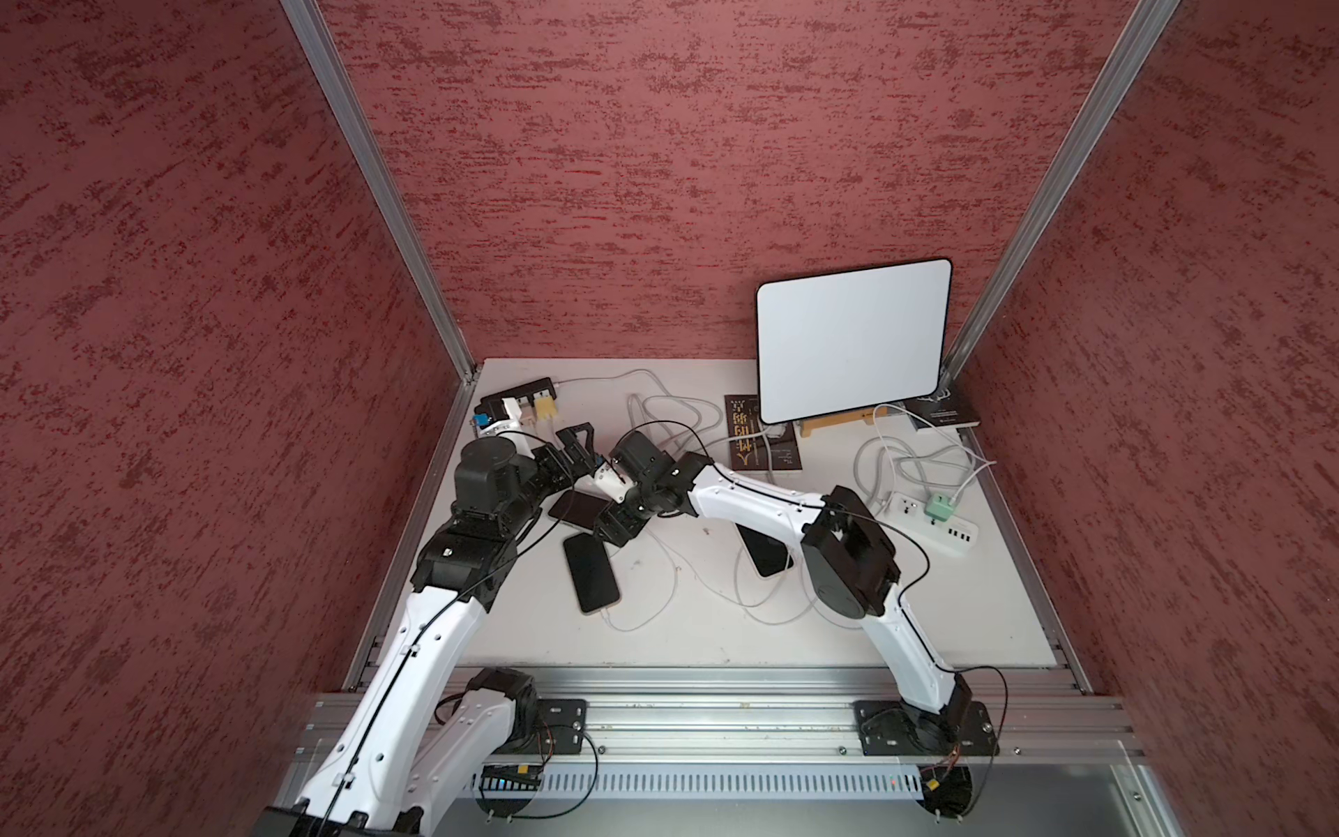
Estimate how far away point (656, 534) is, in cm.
95.9
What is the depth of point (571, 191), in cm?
92.6
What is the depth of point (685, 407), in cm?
115.8
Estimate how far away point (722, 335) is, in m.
1.203
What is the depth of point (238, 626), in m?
0.634
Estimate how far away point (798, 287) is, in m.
0.940
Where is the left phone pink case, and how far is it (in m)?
(586, 552), 0.929 m
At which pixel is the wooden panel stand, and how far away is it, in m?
(807, 428), 1.082 m
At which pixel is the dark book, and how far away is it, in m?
(757, 445), 1.077 m
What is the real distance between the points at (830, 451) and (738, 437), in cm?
19.9
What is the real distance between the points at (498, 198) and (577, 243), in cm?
16.0
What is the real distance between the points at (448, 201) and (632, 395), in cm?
52.2
